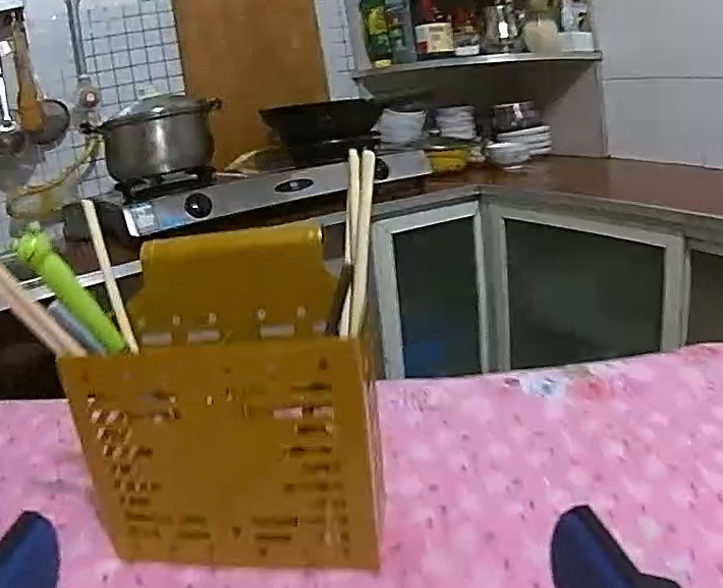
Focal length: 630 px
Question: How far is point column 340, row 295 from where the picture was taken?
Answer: About 33.6 cm.

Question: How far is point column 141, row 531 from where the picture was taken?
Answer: About 31.5 cm.

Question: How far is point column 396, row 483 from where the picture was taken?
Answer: About 37.7 cm.

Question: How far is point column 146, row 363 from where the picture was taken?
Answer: About 28.0 cm.

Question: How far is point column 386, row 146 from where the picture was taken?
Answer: About 175.3 cm.

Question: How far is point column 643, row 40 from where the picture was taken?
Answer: About 153.7 cm.

